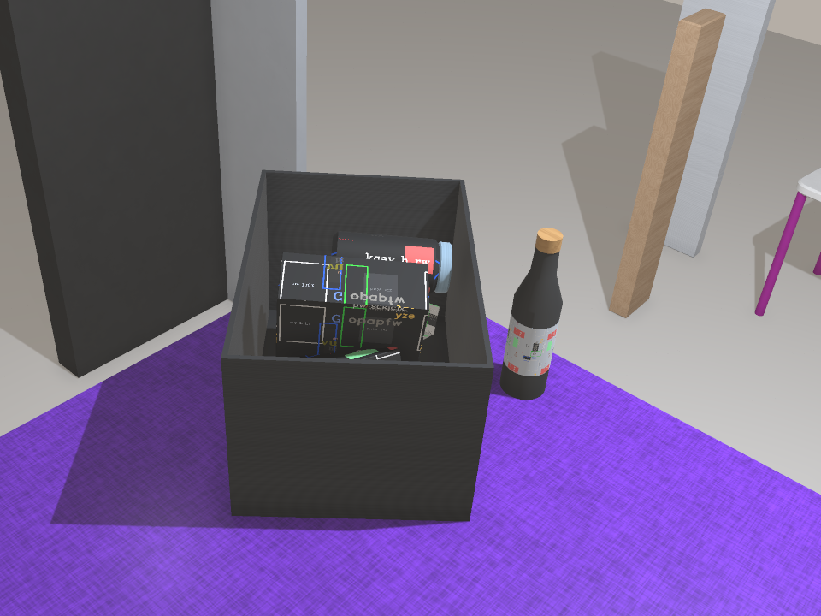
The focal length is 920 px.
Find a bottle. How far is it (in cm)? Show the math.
Position in the image: (534, 322)
Opposite edges: (511, 308), (558, 318)
Size in pixels = sqrt((558 - 511)**2 + (318 - 308)**2) = 48 px
Actual size ~ 5.8 cm
Depth = focal length * actual size / size in pixels = 920 * 5.8 / 48 = 111.2 cm
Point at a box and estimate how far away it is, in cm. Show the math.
Position in the image: (350, 305)
Opposite edges: (277, 304), (429, 309)
Size in pixels = sqrt((429 - 277)**2 + (309 - 304)**2) = 152 px
Actual size ~ 15.9 cm
Depth = focal length * actual size / size in pixels = 920 * 15.9 / 152 = 96.2 cm
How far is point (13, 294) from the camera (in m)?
2.692
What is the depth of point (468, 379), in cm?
89.1
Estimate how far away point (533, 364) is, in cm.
114.7
